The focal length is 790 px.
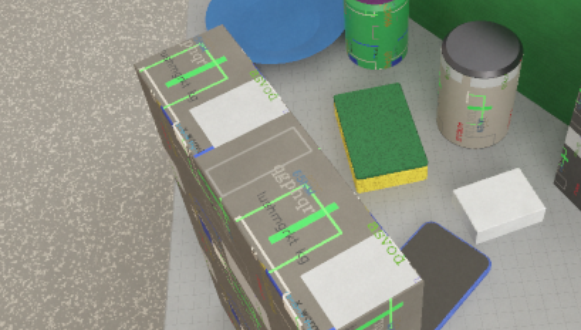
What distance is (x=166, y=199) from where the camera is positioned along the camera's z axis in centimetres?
161.4

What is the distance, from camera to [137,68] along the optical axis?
45.9 cm

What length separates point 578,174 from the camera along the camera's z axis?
69.6cm

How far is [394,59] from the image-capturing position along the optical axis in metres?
0.841

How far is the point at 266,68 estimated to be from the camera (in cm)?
87.4

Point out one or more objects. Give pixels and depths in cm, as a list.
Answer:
- jar (375, 12): 78.3 cm

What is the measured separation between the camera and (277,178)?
40.1 cm

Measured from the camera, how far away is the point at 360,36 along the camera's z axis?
81.7 cm
